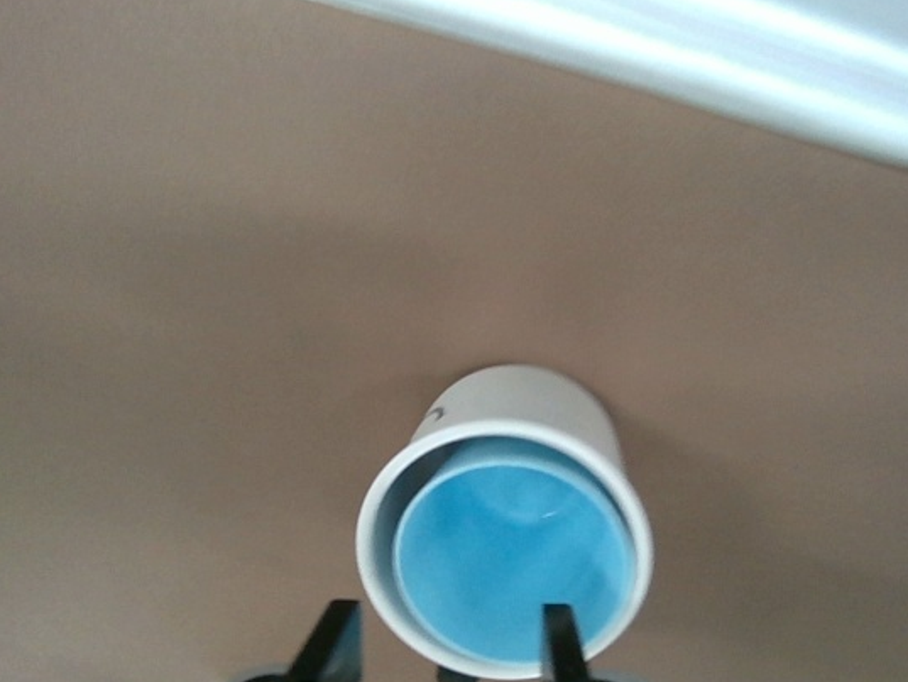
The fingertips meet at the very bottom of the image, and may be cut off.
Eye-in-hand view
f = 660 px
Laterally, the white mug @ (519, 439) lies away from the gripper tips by 2 cm right.
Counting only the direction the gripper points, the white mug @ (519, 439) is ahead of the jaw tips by 3 cm.
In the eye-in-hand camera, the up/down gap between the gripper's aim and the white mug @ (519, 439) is 5 cm up.
